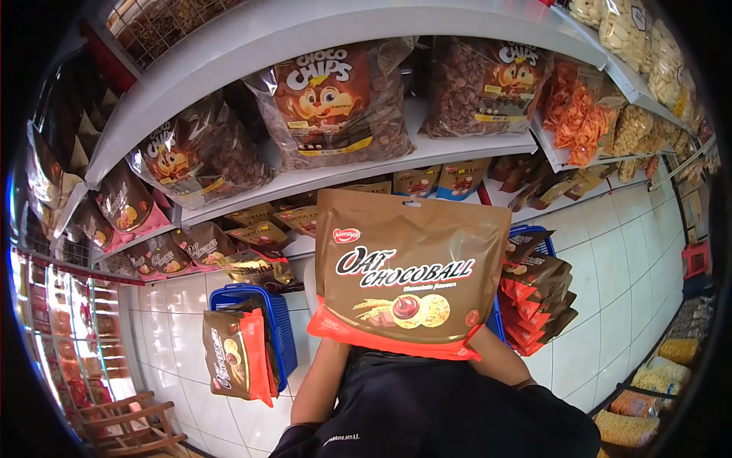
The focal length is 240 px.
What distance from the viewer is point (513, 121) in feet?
1.168

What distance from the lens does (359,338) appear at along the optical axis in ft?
1.145

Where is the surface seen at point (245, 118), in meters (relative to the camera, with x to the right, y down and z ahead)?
(-0.256, -0.226, 0.398)

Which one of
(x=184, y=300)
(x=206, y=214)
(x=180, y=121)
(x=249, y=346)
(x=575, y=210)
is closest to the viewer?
(x=180, y=121)

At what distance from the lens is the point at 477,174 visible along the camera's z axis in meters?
0.723

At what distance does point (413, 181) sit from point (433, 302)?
49.0 centimetres

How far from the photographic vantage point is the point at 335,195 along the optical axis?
377 mm

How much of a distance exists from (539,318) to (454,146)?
0.621 m

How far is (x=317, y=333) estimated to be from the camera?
1.236 feet

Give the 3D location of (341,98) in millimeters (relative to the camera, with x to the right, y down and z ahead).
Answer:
(-35, -158, 254)

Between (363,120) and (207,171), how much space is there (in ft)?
0.894

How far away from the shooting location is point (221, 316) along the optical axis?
594 mm

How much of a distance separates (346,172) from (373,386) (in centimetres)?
39.6

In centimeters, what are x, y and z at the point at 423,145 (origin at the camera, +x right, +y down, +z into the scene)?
(10.9, -16.7, 44.4)

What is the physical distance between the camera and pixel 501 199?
2.795 ft

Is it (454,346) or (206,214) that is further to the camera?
(206,214)

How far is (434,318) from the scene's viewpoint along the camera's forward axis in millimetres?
313

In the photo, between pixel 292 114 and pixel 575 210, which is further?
pixel 575 210

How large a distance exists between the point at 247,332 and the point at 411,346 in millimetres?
497

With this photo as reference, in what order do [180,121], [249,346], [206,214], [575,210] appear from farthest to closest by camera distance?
1. [575,210]
2. [249,346]
3. [206,214]
4. [180,121]

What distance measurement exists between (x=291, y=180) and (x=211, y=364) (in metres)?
0.644

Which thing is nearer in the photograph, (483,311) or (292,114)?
(292,114)

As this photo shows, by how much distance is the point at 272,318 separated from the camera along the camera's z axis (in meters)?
0.688
